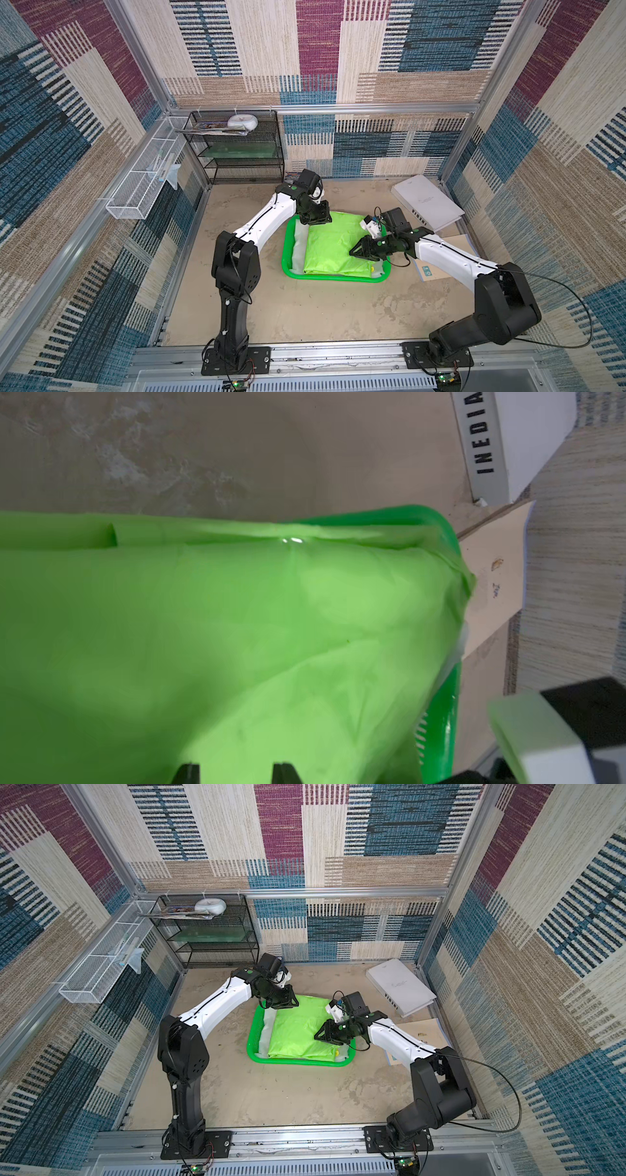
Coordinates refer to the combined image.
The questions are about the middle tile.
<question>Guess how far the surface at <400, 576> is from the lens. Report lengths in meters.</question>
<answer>0.155</answer>
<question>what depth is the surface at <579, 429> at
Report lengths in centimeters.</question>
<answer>54.0</answer>
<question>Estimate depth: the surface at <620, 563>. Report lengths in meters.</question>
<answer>0.536</answer>
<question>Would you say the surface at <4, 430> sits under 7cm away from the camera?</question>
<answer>No.</answer>
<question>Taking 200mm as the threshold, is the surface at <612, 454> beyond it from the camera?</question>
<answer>Yes.</answer>
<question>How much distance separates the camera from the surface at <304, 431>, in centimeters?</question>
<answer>26.4</answer>
